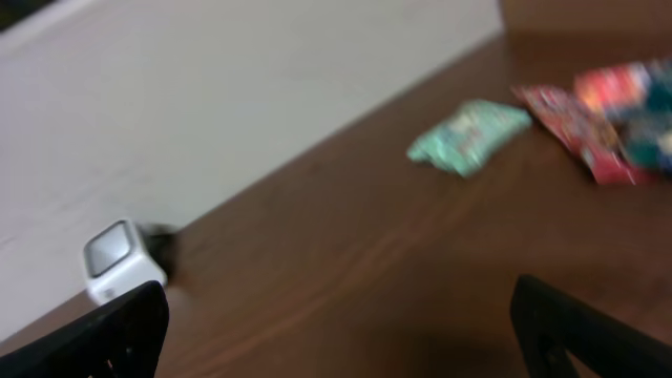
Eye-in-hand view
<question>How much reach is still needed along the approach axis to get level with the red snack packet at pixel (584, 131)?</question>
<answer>259mm</answer>
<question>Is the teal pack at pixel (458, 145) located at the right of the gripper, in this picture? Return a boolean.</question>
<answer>true</answer>
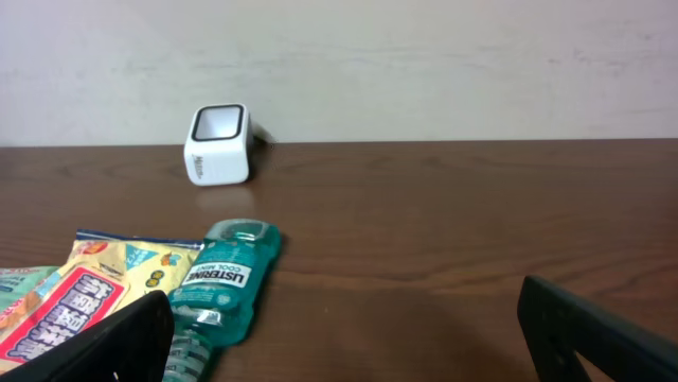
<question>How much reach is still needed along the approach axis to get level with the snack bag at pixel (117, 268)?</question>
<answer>175mm</answer>
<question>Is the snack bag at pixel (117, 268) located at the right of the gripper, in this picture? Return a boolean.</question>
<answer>false</answer>
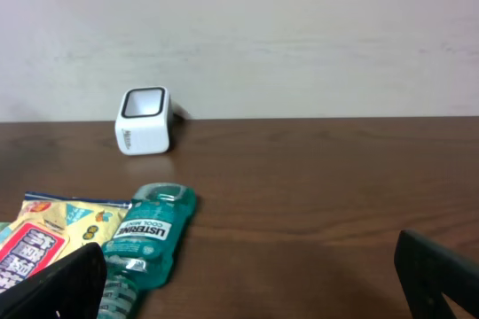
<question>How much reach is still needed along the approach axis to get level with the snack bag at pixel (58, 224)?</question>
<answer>175mm</answer>
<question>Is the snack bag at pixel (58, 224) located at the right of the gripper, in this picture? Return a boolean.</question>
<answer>false</answer>
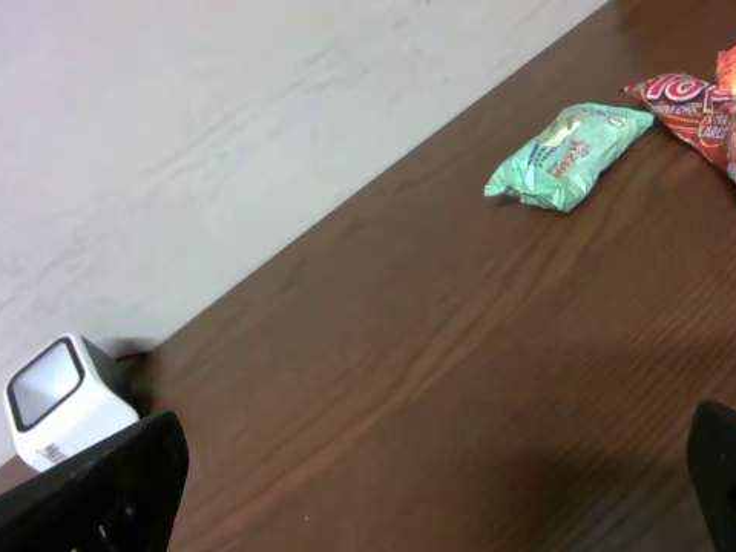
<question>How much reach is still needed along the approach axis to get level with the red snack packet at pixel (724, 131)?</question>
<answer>272mm</answer>
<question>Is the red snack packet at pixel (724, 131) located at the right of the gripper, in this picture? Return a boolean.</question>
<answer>true</answer>
